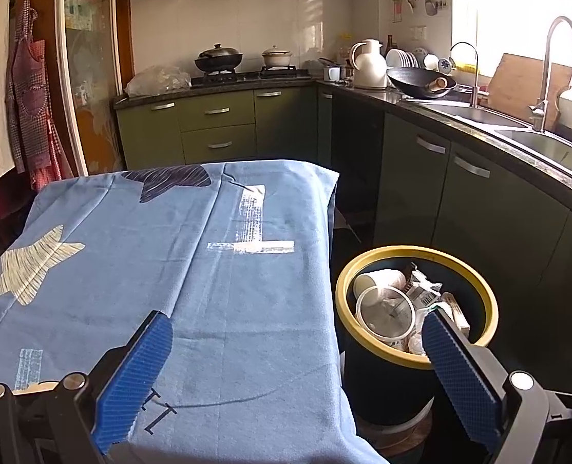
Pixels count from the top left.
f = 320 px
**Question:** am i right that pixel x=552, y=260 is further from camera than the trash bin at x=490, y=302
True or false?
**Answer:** True.

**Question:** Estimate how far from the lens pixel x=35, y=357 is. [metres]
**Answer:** 0.251

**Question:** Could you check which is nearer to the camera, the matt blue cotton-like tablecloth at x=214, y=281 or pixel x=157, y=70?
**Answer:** matt blue cotton-like tablecloth at x=214, y=281

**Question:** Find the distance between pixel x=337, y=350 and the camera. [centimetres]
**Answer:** 28.4

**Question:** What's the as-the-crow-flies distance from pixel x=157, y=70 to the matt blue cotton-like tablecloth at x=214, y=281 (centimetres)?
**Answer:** 188.5

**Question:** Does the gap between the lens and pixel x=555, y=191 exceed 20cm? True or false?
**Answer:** True.

